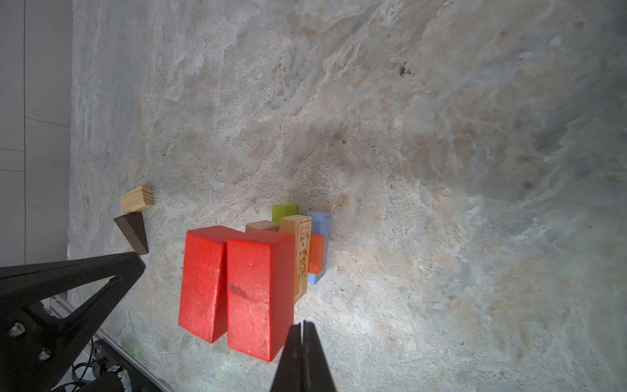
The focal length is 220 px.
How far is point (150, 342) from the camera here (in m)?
0.361

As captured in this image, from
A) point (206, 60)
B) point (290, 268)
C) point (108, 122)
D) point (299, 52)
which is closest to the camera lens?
point (290, 268)

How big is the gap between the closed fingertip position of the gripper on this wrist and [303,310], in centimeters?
15.2

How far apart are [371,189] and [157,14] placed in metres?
0.375

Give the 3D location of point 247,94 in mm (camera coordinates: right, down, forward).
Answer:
(-63, -125, 253)

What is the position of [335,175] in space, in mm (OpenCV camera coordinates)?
(32, -32, 215)

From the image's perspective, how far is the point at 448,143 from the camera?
0.573ft

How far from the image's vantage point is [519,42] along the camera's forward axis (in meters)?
0.155

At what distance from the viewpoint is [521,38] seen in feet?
0.505

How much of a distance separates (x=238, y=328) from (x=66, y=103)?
2.103 ft

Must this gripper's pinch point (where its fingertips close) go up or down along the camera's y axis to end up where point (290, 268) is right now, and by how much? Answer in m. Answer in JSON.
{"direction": "up", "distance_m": 0.018}

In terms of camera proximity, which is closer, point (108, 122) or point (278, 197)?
point (278, 197)

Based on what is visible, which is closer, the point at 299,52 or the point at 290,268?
the point at 290,268

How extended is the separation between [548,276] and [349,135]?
0.177m

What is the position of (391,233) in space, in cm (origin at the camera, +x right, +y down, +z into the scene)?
(8.0, 1.9, 19.6)

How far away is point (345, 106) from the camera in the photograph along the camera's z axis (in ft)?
0.679

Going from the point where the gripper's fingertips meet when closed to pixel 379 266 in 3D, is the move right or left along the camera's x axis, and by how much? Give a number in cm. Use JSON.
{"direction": "right", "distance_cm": 7.3}

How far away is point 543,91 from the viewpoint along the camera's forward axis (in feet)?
0.494

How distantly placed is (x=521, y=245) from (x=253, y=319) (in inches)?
7.57

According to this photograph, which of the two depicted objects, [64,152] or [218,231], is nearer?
[218,231]

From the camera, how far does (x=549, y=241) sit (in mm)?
153

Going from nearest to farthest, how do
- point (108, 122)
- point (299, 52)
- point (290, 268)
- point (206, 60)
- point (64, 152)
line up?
1. point (290, 268)
2. point (299, 52)
3. point (206, 60)
4. point (108, 122)
5. point (64, 152)

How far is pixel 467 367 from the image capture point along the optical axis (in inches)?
6.98

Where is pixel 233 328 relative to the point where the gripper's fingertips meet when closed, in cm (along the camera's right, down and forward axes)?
(-3.7, 1.0, 2.8)

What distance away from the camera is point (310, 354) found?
0.236ft

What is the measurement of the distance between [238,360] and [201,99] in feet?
1.040

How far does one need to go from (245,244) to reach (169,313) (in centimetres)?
30.7
